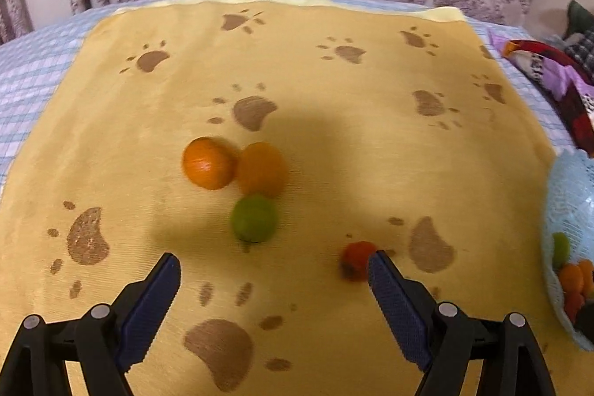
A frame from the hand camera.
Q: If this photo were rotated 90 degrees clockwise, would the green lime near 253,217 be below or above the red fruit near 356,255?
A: above
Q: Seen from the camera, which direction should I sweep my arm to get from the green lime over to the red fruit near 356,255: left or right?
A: right
